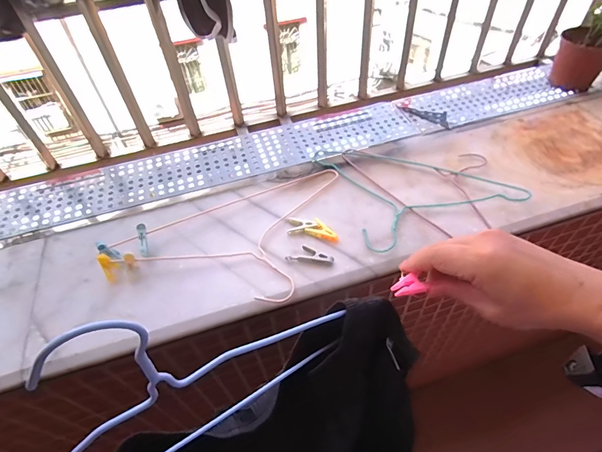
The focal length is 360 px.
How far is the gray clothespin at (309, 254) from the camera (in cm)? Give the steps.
Edge pixels: (285, 257), (334, 261)
True size ≈ 8.3 cm
Apparent size = √((334 - 285)² + (261 - 257)²) = 49 px
Distance = focal length · true size / apparent size = 360 · 8.3 / 49 = 61.0 cm
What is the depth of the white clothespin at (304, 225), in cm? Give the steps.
Edge pixels: (288, 229), (318, 226)
True size ≈ 5.6 cm
Apparent size = √((318 - 288)² + (229 - 226)²) = 30 px
Distance = focal length · true size / apparent size = 360 · 5.6 / 30 = 67.2 cm
